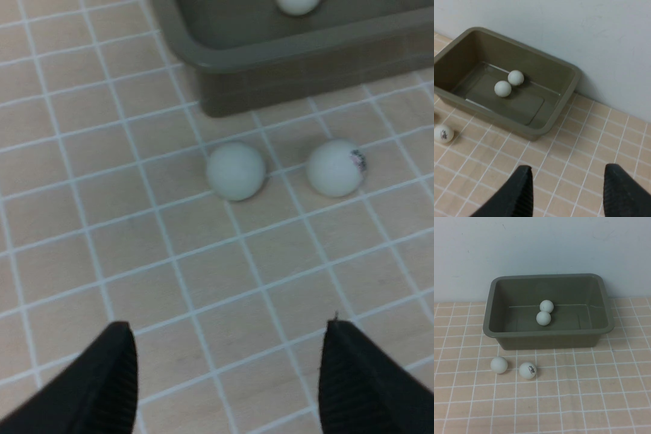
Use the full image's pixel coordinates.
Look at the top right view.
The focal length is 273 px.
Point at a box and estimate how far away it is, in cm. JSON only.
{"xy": [538, 131], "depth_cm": 52.3}
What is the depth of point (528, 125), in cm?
63.4
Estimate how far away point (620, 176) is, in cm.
10.1
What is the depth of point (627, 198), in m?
0.086
